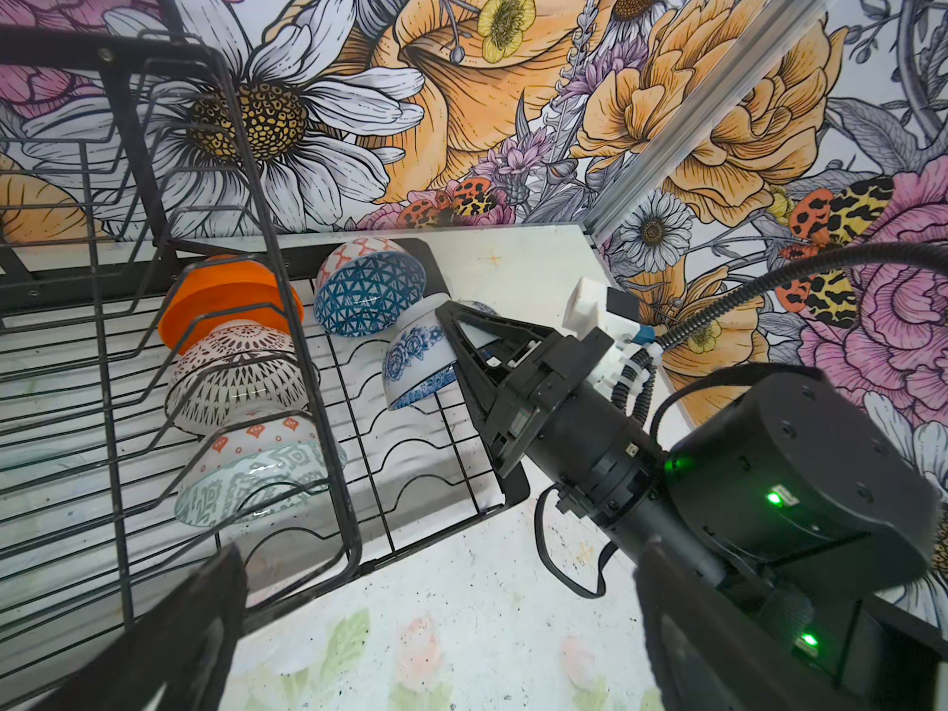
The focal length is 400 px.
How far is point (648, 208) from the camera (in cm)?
66.0
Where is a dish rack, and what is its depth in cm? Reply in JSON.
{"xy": [41, 457], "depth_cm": 31.3}
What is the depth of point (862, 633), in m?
0.164
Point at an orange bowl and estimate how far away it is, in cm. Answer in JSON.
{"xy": [234, 285], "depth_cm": 31.2}
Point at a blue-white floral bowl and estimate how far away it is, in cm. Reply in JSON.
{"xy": [420, 359], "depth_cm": 27.6}
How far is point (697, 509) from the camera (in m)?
0.175
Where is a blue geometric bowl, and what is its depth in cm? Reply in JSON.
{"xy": [377, 285], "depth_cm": 38.6}
